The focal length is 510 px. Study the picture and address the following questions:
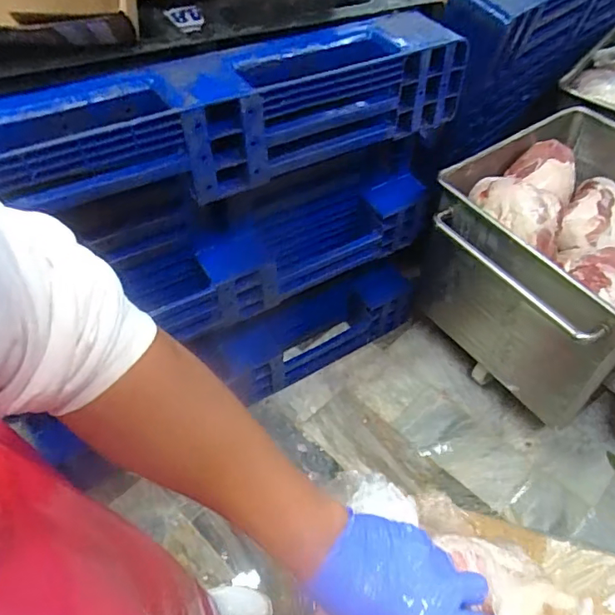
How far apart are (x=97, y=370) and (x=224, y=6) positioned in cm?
102.2

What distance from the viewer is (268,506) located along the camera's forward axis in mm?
368

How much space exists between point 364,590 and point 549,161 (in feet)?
4.07

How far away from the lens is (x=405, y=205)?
1.39m

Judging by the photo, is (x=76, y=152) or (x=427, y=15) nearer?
(x=76, y=152)

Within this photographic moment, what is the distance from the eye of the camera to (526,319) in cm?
120.7

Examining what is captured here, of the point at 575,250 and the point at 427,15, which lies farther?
the point at 575,250

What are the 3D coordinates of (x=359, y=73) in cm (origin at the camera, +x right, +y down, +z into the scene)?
(10.5, -45.6, 101.4)

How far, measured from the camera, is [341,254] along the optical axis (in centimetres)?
137.8

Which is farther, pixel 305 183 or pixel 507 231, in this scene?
pixel 305 183

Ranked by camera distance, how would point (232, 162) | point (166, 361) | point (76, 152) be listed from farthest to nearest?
1. point (232, 162)
2. point (76, 152)
3. point (166, 361)

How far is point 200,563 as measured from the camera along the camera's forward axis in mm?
1307

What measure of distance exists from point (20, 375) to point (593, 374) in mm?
1161

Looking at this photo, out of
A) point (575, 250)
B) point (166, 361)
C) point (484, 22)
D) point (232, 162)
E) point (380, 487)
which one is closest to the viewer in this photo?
point (166, 361)

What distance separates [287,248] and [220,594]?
2.819ft

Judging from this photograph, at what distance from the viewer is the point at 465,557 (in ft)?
1.47

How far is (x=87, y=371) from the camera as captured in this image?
1.005ft

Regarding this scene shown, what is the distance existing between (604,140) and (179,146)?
1202mm

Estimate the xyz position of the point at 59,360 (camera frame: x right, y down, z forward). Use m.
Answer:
(-0.132, 0.029, 0.289)

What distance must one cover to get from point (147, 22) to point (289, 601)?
1324 millimetres

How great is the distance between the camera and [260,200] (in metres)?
1.23

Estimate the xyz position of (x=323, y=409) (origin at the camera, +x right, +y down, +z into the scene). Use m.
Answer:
(0.055, 0.320, 1.589)

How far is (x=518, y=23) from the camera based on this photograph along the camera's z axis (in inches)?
45.26
